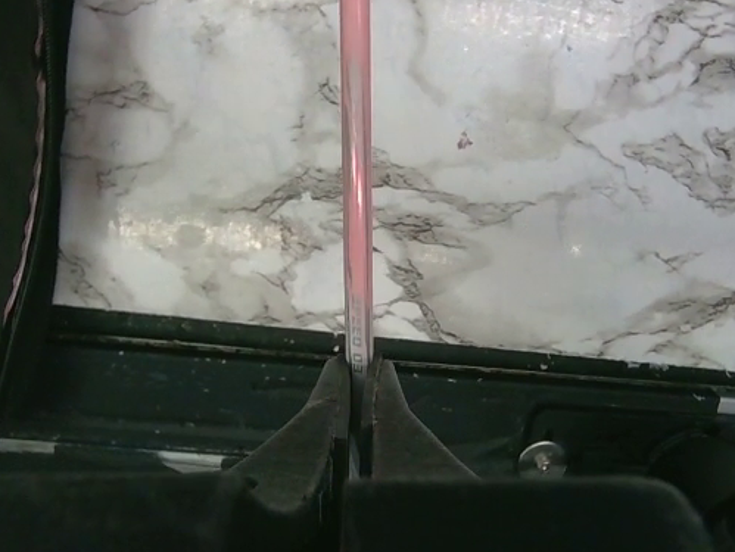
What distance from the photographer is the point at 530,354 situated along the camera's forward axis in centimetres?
32.0

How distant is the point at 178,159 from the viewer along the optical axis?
29.1cm

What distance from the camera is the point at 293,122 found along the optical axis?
285 mm

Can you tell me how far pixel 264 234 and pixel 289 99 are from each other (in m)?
0.068

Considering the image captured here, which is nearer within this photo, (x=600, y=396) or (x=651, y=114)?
(x=651, y=114)

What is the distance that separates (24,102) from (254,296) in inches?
5.31

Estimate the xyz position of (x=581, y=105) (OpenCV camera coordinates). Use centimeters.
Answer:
(10.4, -8.3, 28.1)

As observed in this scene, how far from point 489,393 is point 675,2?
0.217m

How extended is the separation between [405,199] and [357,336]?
0.167m

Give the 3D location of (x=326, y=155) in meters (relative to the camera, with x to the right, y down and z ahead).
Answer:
(-0.020, -0.059, 0.289)

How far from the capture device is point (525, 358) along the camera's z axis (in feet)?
1.050

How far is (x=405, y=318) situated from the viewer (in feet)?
1.028

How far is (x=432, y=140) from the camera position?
0.287m

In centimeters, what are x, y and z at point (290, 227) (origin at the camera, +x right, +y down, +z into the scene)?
(-3.9, -2.5, 30.0)

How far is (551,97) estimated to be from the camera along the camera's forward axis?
28.0 centimetres

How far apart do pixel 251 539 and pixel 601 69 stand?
0.289 m

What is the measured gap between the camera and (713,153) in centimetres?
28.7

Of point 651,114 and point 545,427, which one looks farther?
point 545,427

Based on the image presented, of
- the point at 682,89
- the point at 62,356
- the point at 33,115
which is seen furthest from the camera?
the point at 62,356

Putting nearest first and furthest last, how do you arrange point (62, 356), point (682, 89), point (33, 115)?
point (33, 115), point (682, 89), point (62, 356)

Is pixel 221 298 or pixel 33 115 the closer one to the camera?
pixel 33 115

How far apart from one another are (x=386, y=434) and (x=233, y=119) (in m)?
0.227

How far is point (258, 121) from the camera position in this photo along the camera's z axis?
285mm
